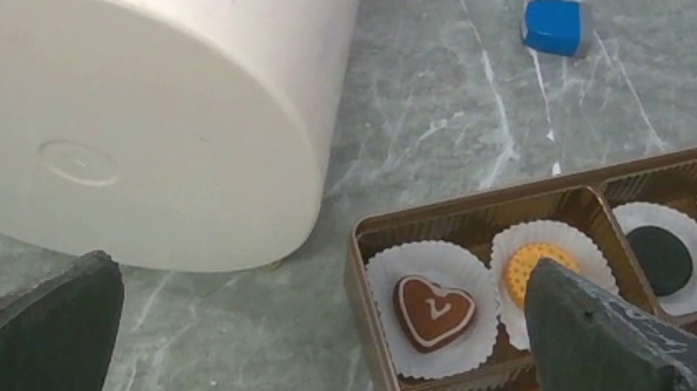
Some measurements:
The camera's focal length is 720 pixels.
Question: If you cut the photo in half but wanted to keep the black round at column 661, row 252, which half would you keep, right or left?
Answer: right

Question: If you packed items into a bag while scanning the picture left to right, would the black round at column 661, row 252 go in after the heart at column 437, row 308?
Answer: yes

